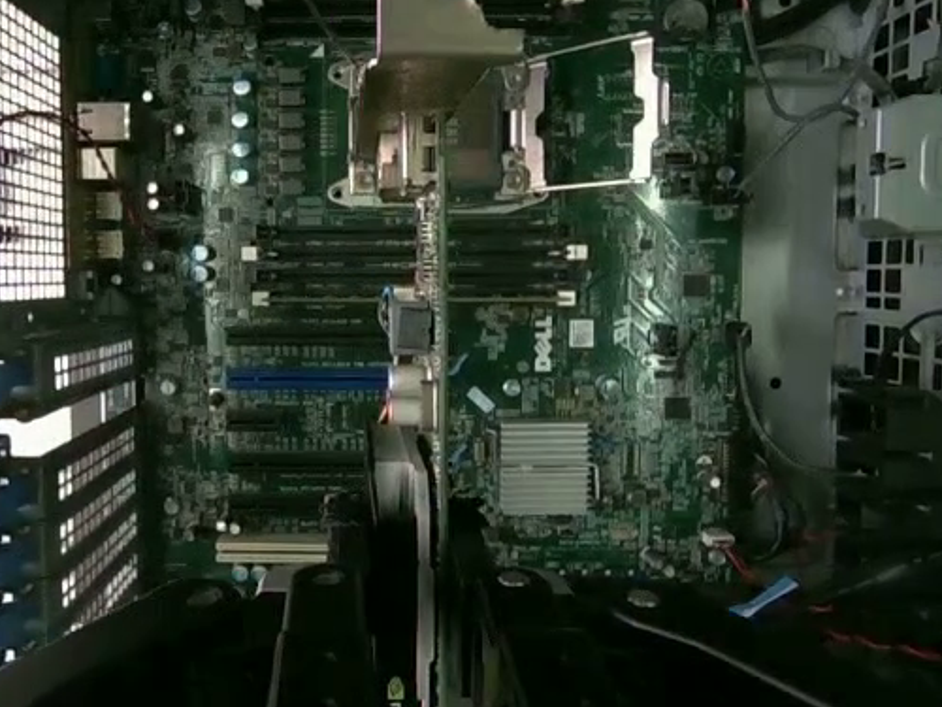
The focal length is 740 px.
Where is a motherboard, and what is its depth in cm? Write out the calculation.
Pixel: (592, 266)
Edges: (107, 266), (740, 258)
Span in the image = sqrt((740 - 107)^2 + (266 - 258)^2) = 633 px
True span ≈ 29.8 cm
Depth = focal length * true span / span in the image = 740 * 29.8 / 633 = 34.8 cm
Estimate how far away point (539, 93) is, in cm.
33.5
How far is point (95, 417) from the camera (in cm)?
30.4
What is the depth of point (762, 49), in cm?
35.8
